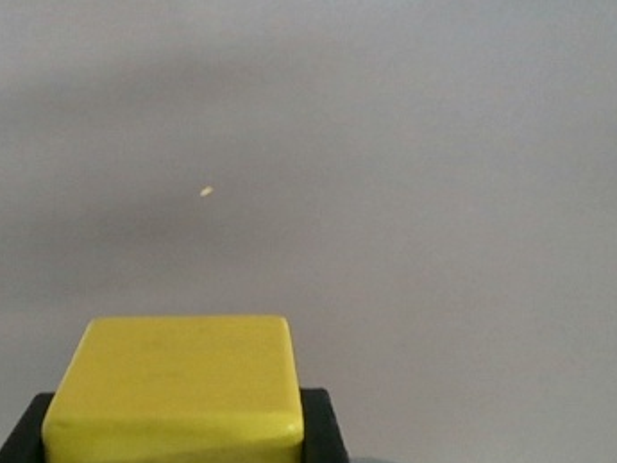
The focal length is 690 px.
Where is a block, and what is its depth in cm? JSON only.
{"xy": [172, 428], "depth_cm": 12.6}
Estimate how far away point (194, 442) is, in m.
0.126
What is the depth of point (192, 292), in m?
0.465
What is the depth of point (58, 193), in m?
0.457
